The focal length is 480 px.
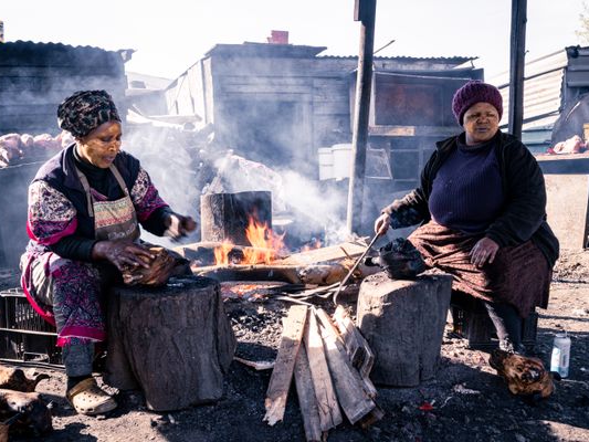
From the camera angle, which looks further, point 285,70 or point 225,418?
point 285,70

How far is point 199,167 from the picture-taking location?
1209 cm

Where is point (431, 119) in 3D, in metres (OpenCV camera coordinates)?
(4.15, -3.07, 14.70)

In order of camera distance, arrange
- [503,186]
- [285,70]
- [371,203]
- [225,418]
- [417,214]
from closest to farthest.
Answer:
[225,418] < [503,186] < [417,214] < [371,203] < [285,70]

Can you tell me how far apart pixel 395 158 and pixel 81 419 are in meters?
12.0

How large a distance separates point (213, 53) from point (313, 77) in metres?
3.51

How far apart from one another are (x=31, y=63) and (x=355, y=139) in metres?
10.1

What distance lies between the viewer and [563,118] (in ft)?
50.3

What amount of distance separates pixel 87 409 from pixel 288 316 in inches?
65.6

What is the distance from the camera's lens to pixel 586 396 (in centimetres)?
334

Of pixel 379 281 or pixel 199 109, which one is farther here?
pixel 199 109

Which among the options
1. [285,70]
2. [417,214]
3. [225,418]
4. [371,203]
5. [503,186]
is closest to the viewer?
[225,418]

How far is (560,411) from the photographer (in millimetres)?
3185

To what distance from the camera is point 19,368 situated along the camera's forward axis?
3352 mm

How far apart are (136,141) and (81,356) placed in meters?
9.05

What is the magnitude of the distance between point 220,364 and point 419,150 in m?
11.4

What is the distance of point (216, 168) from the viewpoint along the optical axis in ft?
38.8

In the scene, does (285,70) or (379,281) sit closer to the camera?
(379,281)

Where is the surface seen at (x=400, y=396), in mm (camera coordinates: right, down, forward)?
(723, 1194, 3302)

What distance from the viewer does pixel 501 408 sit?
3208 millimetres

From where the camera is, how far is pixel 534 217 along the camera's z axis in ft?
11.2

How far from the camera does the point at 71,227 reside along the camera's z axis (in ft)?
10.3

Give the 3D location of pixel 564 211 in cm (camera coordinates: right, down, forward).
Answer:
(448, -16, 810)
